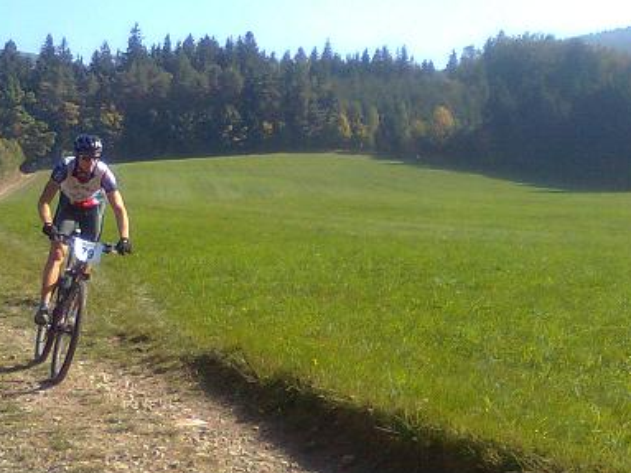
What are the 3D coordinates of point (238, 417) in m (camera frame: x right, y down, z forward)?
(-0.74, 1.73, 7.90)

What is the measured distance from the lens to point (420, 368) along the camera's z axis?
8.71 metres

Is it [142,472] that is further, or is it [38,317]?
[38,317]

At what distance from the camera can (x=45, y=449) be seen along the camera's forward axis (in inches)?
267

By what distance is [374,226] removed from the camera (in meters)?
39.0

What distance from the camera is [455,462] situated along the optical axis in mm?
6151

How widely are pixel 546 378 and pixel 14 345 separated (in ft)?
21.8

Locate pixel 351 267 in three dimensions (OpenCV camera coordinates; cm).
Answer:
(79, 71, 1882)

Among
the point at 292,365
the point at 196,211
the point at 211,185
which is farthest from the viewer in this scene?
the point at 211,185

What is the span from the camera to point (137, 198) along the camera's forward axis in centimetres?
6469

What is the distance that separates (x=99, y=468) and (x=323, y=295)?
8383 mm

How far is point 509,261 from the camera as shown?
68.9ft

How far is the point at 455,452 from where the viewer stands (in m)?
6.21

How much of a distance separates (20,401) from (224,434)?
7.44 ft

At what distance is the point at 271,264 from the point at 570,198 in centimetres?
6097

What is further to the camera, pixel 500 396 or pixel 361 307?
pixel 361 307

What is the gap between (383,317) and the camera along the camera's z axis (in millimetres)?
12217

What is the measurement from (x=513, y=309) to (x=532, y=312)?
0.37 metres

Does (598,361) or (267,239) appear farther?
(267,239)

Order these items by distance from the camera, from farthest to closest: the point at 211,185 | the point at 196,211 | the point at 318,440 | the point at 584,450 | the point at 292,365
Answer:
1. the point at 211,185
2. the point at 196,211
3. the point at 292,365
4. the point at 318,440
5. the point at 584,450

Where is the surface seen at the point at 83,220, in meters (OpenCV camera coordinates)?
(-2.74, -0.19, 9.71)

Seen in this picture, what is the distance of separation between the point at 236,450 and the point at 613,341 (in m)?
5.85

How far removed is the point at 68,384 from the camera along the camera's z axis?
8.86 metres
